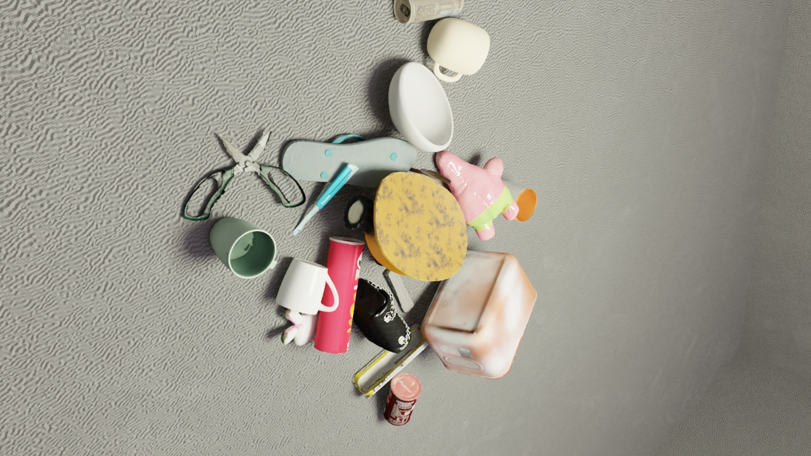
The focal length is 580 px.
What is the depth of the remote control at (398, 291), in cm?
131.2
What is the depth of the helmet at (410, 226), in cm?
114.1
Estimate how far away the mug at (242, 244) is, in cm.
97.6
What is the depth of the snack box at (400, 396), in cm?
136.4
